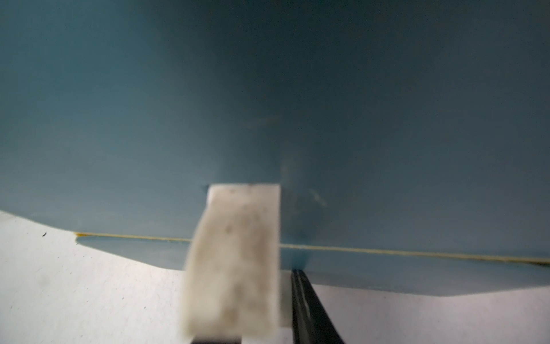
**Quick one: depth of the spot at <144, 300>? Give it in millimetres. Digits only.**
137

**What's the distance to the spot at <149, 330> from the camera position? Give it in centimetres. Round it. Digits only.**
13

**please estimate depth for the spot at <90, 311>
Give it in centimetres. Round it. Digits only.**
14

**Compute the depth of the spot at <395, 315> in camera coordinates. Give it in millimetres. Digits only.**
111

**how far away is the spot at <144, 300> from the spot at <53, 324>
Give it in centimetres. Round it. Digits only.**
7

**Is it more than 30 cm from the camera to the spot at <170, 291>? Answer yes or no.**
No.

